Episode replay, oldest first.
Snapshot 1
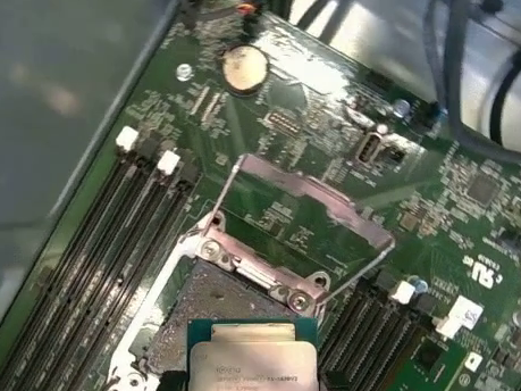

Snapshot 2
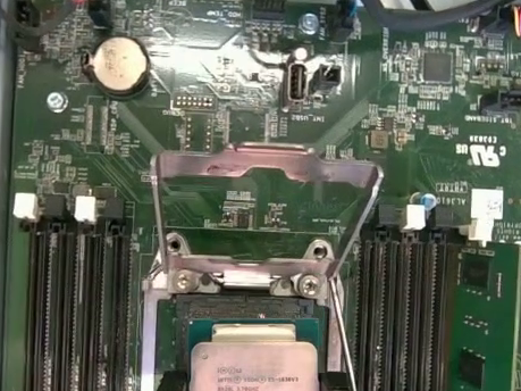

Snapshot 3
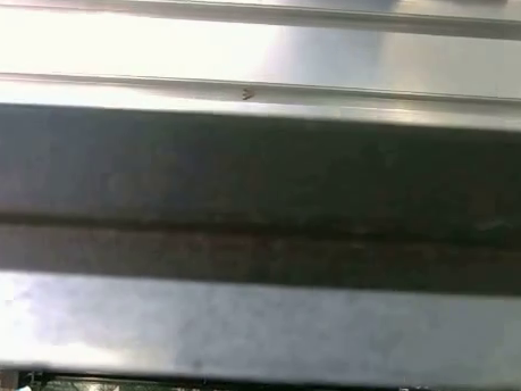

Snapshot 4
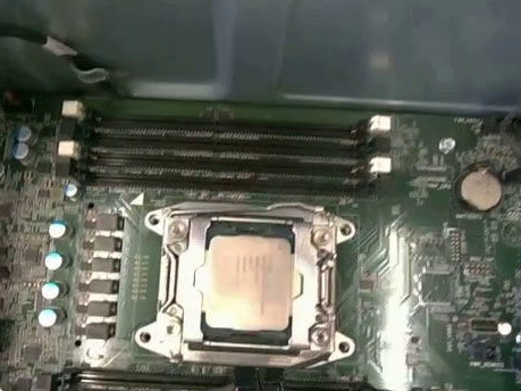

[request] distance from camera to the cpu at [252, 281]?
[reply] About 209 mm.
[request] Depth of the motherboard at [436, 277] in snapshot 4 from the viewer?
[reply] About 224 mm.
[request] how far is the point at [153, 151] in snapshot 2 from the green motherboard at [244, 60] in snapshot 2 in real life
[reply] About 49 mm.
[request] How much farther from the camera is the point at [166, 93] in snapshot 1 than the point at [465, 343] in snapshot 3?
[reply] 93 mm.
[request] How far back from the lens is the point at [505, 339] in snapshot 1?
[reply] About 214 mm.
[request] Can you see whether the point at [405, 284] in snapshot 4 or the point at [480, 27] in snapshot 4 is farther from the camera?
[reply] The point at [405, 284] in snapshot 4.
